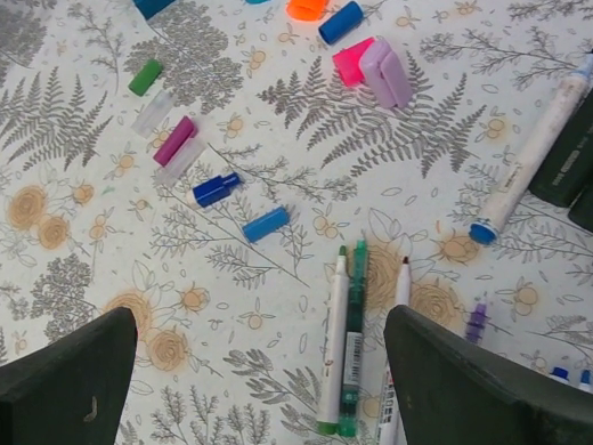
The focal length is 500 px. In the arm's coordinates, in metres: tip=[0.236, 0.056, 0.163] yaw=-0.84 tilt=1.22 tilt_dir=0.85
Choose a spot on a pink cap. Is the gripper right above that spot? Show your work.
Pink cap: pixel (347, 57)
Going straight down, the gripper lands at: (343, 368)
Offset right in the picture ≈ 0.015 m
Offset up in the picture ≈ 0.210 m
Picture right, in the arm's axes = (cos(yaw), sin(yaw)) = (cos(-0.84), sin(-0.84)) = (0.667, -0.745)
Picture up, in the arm's axes = (-sin(yaw), cos(yaw)) = (0.745, 0.667)
Move = offset right * picture right + offset up * picture up = 0.015 * (0.667, -0.745) + 0.210 * (0.745, 0.667) = (0.166, 0.129) m
Target = tip + move = (0.236, 0.056) + (0.166, 0.129) = (0.402, 0.185) m
Distance to move = sqrt(0.166^2 + 0.129^2) = 0.210 m
Lined up (within 0.02 m)? 0.210 >= 0.02, so no
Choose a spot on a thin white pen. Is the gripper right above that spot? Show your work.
Thin white pen: pixel (326, 417)
Going straight down, the gripper lands at: (343, 368)
Offset right in the picture ≈ -0.011 m
Offset up in the picture ≈ -0.027 m
Picture right, in the arm's axes = (cos(yaw), sin(yaw)) = (cos(-0.84), sin(-0.84)) = (0.667, -0.745)
Picture up, in the arm's axes = (-sin(yaw), cos(yaw)) = (0.745, 0.667)
Move = offset right * picture right + offset up * picture up = -0.011 * (0.667, -0.745) + (-0.027) * (0.745, 0.667) = (-0.027, -0.010) m
Target = tip + move = (0.236, 0.056) + (-0.027, -0.010) = (0.209, 0.046) m
Distance to move = sqrt((-0.027)^2 + (-0.010)^2) = 0.029 m
Lined up (within 0.02 m)? 0.029 >= 0.02, so no
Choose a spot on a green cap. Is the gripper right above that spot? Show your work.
Green cap: pixel (152, 69)
Going straight down, the gripper lands at: (343, 368)
Offset right in the picture ≈ -0.144 m
Offset up in the picture ≈ 0.246 m
Picture right, in the arm's axes = (cos(yaw), sin(yaw)) = (cos(-0.84), sin(-0.84)) = (0.667, -0.745)
Picture up, in the arm's axes = (-sin(yaw), cos(yaw)) = (0.745, 0.667)
Move = offset right * picture right + offset up * picture up = -0.144 * (0.667, -0.745) + 0.246 * (0.745, 0.667) = (0.087, 0.271) m
Target = tip + move = (0.236, 0.056) + (0.087, 0.271) = (0.323, 0.327) m
Distance to move = sqrt(0.087^2 + 0.271^2) = 0.285 m
Lined up (within 0.02 m)? 0.285 >= 0.02, so no
